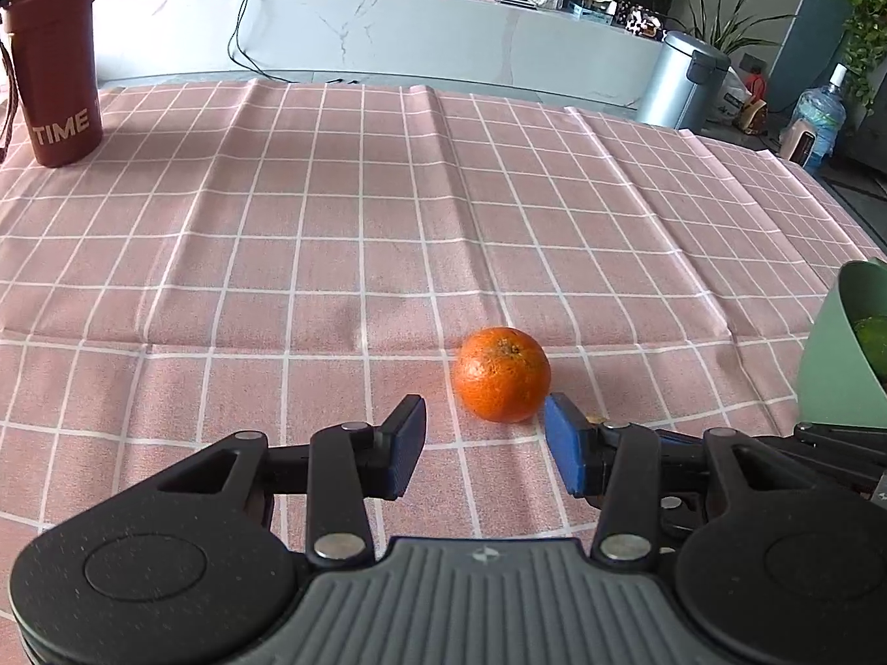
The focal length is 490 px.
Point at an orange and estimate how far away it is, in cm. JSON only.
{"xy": [501, 374], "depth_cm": 20.1}
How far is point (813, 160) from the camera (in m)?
1.956
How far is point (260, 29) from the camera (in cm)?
128.0
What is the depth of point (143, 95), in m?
0.373
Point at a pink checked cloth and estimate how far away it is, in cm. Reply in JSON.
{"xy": [350, 219], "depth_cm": 30.1}
